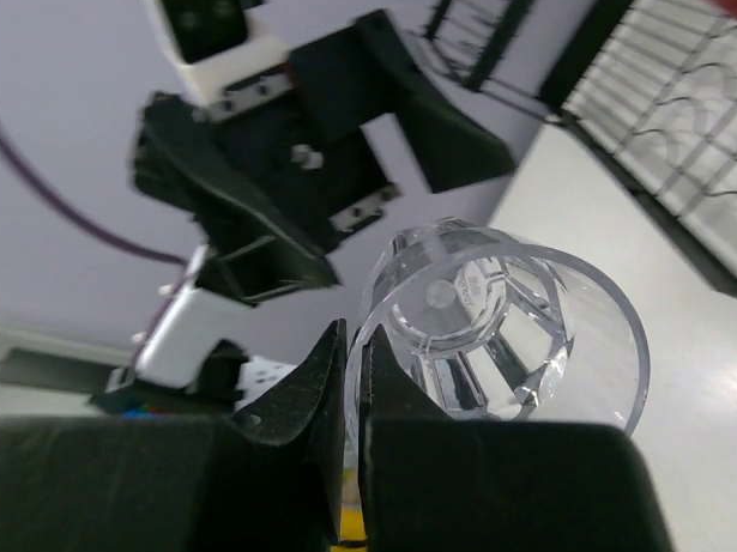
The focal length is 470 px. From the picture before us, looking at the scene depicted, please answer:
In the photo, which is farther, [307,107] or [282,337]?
[282,337]

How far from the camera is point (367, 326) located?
13.4 cm

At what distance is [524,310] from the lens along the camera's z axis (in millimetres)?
181

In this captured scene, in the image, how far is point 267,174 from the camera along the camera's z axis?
244 mm

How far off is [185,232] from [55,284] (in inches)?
9.57

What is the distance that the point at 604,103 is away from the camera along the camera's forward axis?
0.562 meters

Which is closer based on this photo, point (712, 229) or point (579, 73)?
point (712, 229)

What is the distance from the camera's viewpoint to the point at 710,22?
1.477 ft

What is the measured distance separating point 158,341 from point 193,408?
4.42 inches

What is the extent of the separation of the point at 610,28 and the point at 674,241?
342 millimetres

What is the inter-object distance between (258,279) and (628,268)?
428 millimetres

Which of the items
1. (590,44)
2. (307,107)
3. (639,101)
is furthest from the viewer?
(590,44)

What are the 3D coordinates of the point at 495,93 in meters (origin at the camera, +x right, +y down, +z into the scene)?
(0.196, -0.281, 0.716)

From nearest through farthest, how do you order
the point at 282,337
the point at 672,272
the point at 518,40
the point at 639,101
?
1. the point at 672,272
2. the point at 639,101
3. the point at 518,40
4. the point at 282,337

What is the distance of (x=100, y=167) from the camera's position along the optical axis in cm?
68.6

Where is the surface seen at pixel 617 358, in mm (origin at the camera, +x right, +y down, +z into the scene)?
(85, 28, 158)

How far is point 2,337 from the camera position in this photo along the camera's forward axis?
796 millimetres

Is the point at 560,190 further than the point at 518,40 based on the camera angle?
No

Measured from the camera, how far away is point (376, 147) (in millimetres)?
742

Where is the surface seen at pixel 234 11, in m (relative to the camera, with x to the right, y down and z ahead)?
(-0.067, -0.132, 0.231)

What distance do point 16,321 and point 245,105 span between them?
80.7 centimetres

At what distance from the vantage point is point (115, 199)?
0.715 m

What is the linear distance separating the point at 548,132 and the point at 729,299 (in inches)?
15.06
